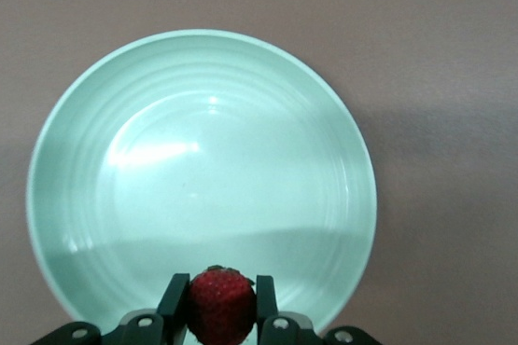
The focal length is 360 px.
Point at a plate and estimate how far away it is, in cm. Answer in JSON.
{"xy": [199, 150], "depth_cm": 22.4}
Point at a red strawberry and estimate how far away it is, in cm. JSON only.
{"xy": [221, 296], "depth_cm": 14.0}
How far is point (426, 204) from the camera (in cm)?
22.8
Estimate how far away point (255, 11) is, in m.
0.220
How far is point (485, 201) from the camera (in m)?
0.227
